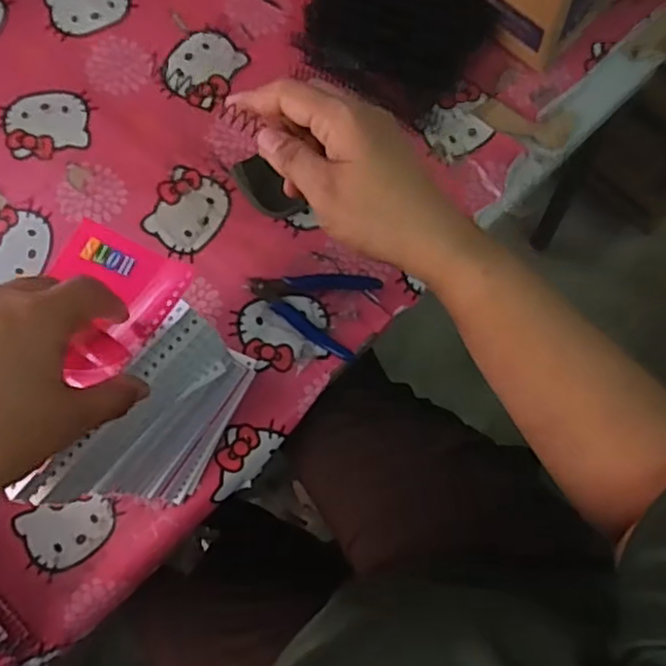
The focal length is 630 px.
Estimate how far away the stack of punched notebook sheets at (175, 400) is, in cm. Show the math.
Opposite edges: (191, 307), (11, 500)
Actual size across the line of sight ≈ 18.7 cm
Apparent size = sqrt((191 - 11)^2 + (500 - 307)^2) = 264 px
Depth = focal length * actual size / apparent size = 630 * 18.7 / 264 = 44.6 cm
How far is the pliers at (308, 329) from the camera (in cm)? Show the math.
Opposite edges: (250, 286), (383, 286)
Actual size across the line of sight ≈ 12.2 cm
Apparent size = 383 - 250 = 133 px
Depth = focal length * actual size / apparent size = 630 * 12.2 / 133 = 57.8 cm
